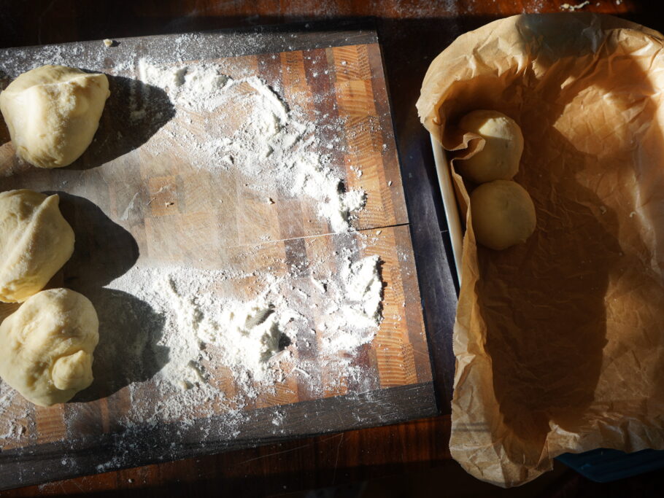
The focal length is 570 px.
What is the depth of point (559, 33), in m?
0.447
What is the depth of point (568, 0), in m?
0.540
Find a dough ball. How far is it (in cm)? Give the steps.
Location: (494, 147)
Endpoints: (489, 181), (495, 111)
Size in pixels = sqrt((495 - 489)**2 + (181 - 111)**2) = 70 px
Actual size ~ 5.7 cm
Distance from the camera = focal length * actual size / size in pixels = 570 * 5.7 / 70 = 46.4 cm
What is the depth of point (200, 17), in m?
0.517
